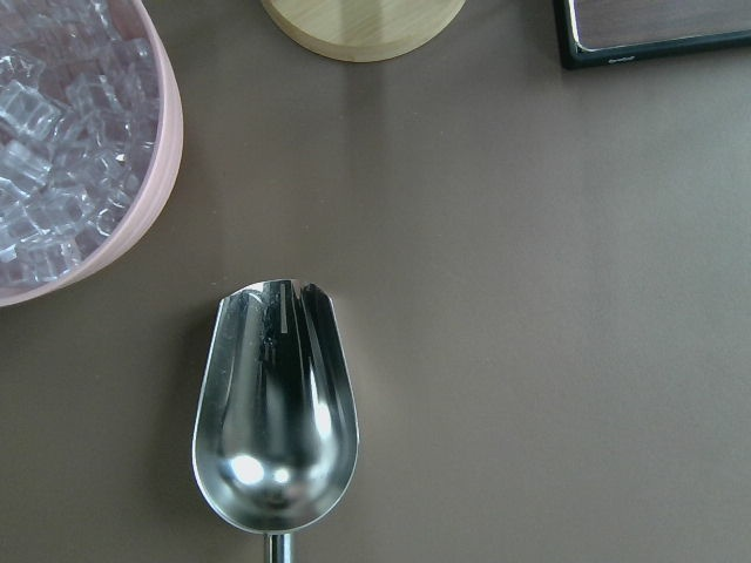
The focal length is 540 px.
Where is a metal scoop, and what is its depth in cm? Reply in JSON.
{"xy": [275, 405], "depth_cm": 32.8}
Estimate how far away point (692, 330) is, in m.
0.341
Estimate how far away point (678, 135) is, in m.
0.343
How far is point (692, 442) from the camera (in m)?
0.340
